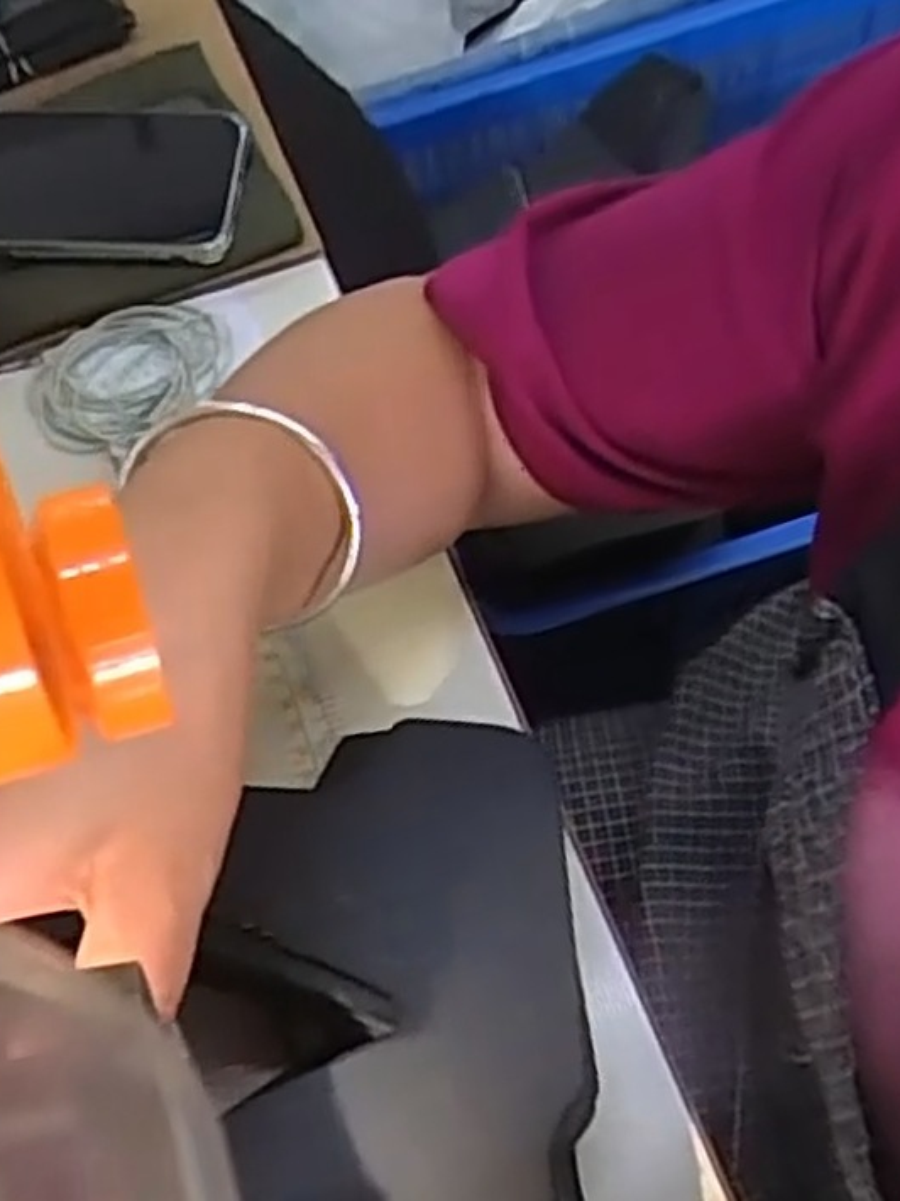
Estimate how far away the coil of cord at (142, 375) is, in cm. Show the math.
Edges: (45, 438), (206, 311)
Actual size: about 8.7 cm
Size in pixels = sqrt((206 - 45)^2 + (438 - 311)^2) = 205 px
Focal length: about 1260 px
Distance = focal length * actual size / size in pixels = 1260 * 8.7 / 205 = 53.5 cm
